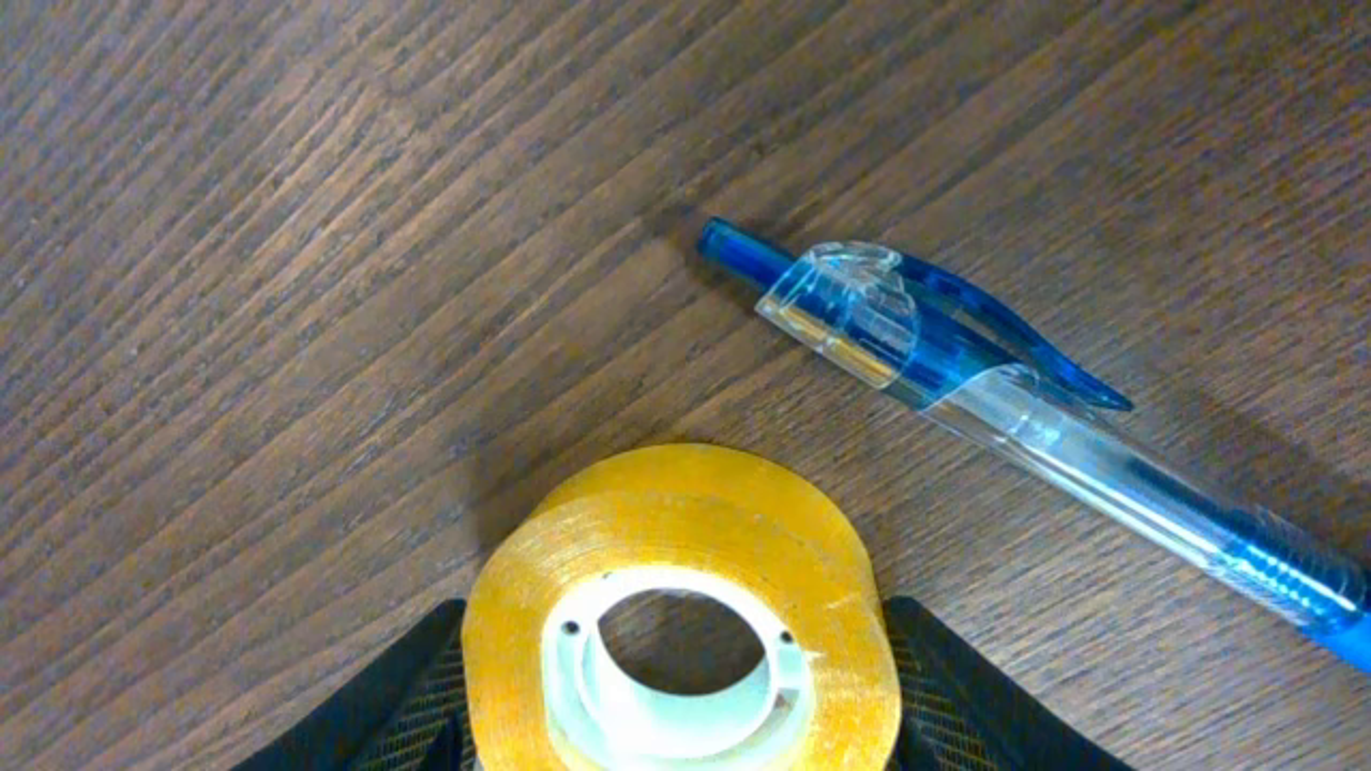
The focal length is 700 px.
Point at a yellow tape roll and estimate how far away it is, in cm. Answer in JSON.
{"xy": [692, 517], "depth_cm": 7.9}
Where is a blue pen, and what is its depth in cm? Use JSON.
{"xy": [872, 307], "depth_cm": 8.2}
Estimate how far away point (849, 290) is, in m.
0.082
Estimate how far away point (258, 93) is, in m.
0.093
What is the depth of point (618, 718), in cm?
9.5
